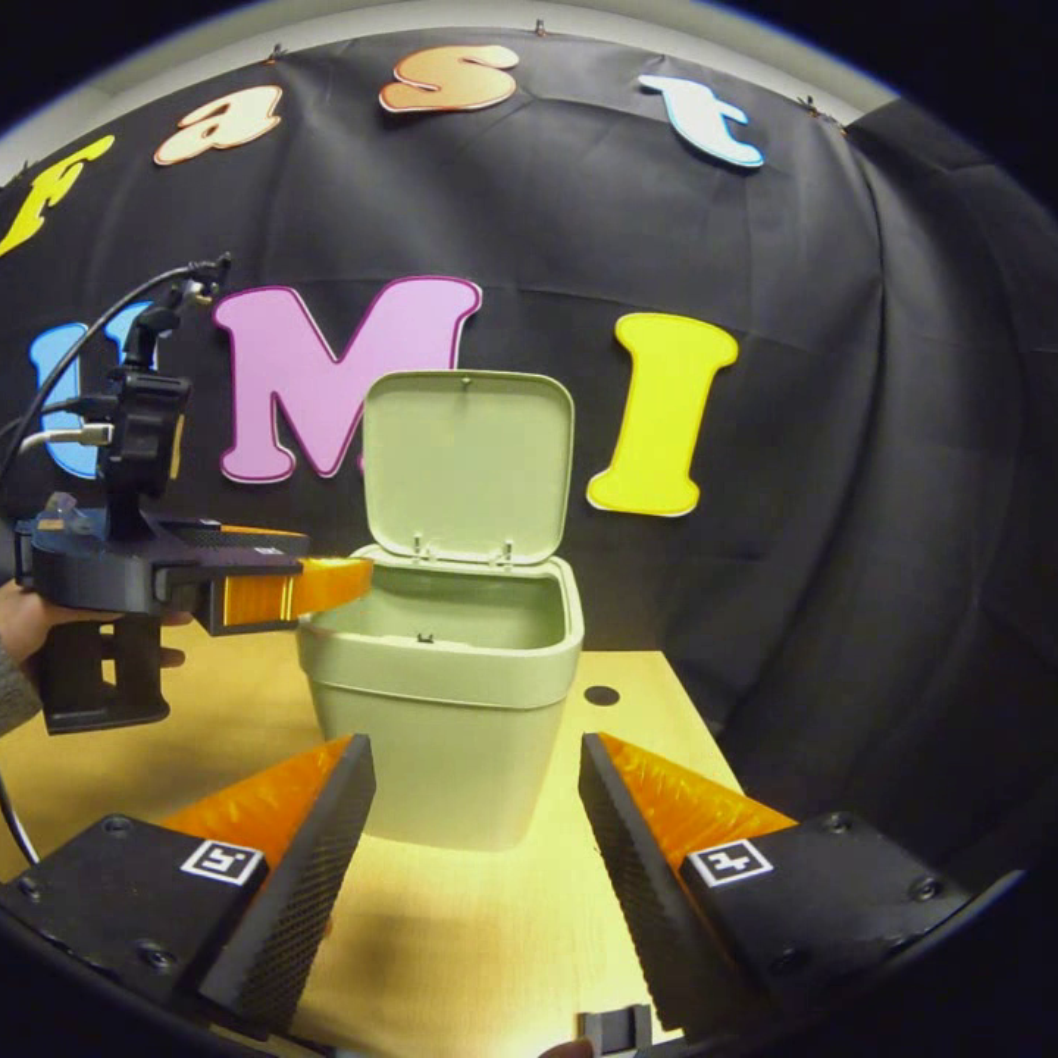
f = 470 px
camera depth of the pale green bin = 275 mm.
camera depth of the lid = 413 mm.
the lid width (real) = 192 mm.
